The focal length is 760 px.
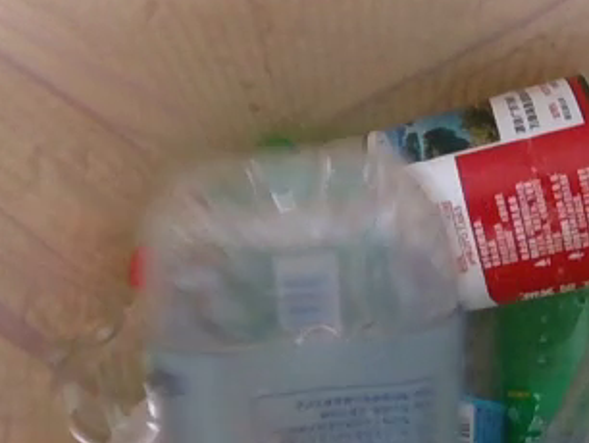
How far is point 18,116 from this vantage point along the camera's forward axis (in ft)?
0.661

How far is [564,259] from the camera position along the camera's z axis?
8.22 inches

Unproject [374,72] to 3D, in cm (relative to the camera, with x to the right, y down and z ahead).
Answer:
(2.7, -5.0, 25.7)

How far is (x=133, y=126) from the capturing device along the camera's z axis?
0.246m

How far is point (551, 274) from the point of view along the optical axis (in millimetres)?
212

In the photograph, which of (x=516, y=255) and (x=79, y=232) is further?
(x=79, y=232)

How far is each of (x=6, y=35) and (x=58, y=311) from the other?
85 mm

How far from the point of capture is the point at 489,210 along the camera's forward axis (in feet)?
0.687

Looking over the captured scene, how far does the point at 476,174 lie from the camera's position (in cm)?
21.0

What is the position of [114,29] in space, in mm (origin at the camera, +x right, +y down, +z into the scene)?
(-50, -54, 214)

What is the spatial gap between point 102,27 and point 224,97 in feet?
0.209

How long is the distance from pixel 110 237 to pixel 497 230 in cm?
12.3

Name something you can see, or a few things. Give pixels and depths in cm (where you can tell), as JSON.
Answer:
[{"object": "red-label bottle", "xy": [534, 187], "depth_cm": 20.6}, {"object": "blurry clear bottle", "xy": [301, 420]}]

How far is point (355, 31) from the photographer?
0.237 meters

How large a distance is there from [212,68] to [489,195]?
100 millimetres

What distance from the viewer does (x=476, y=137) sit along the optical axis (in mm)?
215

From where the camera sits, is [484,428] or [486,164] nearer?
[486,164]
